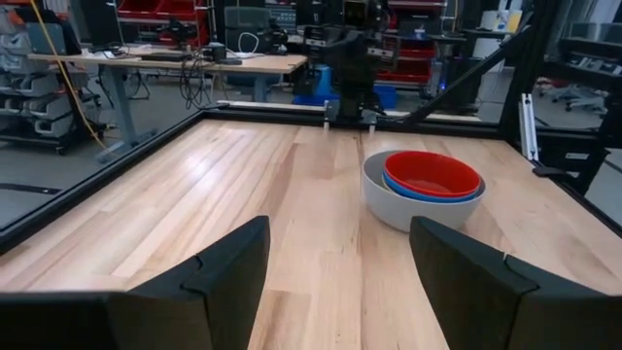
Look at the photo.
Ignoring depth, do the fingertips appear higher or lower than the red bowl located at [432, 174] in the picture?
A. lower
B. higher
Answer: A
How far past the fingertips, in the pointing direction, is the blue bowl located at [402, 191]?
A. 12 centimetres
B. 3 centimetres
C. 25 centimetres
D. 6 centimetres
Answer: C
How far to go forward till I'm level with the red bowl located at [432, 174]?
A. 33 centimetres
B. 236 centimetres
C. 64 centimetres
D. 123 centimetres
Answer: A
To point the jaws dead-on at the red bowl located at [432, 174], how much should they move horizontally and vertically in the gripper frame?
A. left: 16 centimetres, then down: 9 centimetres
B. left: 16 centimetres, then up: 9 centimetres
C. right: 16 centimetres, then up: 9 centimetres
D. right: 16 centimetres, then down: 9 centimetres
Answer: D
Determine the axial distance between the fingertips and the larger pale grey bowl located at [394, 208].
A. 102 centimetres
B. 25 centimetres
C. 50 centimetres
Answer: B
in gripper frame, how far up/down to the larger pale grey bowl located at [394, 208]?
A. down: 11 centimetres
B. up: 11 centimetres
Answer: A
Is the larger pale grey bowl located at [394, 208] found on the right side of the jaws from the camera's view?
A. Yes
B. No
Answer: A
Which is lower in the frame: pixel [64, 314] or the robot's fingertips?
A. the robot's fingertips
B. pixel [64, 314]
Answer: B
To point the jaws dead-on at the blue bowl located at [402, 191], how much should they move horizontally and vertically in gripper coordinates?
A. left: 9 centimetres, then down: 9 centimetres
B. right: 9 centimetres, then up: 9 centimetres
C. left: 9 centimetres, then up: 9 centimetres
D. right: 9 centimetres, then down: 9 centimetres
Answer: D
